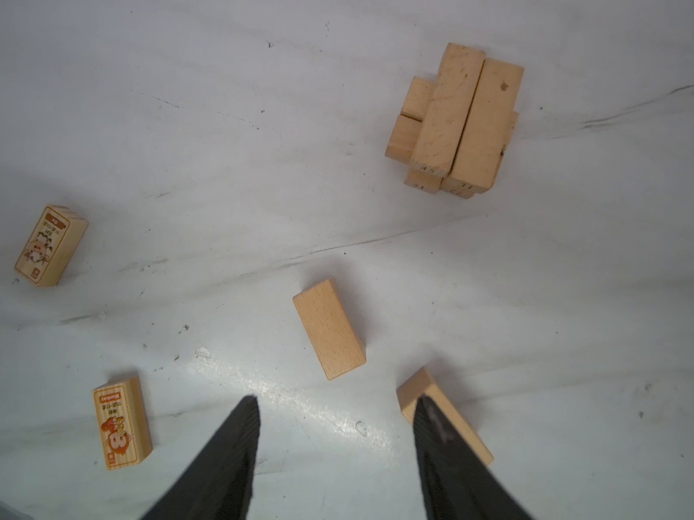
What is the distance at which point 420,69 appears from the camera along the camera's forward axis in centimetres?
22.7

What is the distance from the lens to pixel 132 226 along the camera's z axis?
24.0 cm

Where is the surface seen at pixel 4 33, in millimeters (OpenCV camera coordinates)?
(-316, -196, 245)

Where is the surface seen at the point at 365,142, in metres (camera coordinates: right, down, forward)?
(0.014, -0.088, 0.229)

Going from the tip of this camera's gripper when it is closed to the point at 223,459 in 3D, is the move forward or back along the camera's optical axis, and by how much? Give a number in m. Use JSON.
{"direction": "back", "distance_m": 0.028}

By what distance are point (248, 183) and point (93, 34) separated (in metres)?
0.194

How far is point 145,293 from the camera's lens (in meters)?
0.240

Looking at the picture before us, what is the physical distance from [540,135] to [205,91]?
0.270 meters

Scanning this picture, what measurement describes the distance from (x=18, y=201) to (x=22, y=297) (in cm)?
8.0

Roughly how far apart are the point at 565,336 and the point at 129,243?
0.352 metres

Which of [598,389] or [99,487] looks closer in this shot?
[598,389]

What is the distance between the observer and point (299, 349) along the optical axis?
0.233 m

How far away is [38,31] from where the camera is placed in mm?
243

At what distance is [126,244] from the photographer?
240mm

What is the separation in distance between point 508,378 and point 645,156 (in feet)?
0.596

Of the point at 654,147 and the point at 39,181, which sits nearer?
the point at 654,147

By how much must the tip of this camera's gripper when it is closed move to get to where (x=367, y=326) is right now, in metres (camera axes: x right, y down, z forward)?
(0.020, 0.001, 0.134)

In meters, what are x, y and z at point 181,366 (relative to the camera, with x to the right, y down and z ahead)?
(-0.137, 0.082, 0.238)

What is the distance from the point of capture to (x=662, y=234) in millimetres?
219

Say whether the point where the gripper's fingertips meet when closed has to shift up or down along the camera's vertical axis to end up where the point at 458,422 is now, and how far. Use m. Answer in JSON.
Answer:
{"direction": "down", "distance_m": 0.052}

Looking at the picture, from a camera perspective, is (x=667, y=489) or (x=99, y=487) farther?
(x=99, y=487)

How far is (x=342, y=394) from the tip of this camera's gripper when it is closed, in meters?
0.145

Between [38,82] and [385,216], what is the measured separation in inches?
12.99

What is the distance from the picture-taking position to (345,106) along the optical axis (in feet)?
0.754

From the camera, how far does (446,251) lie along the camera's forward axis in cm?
22.7
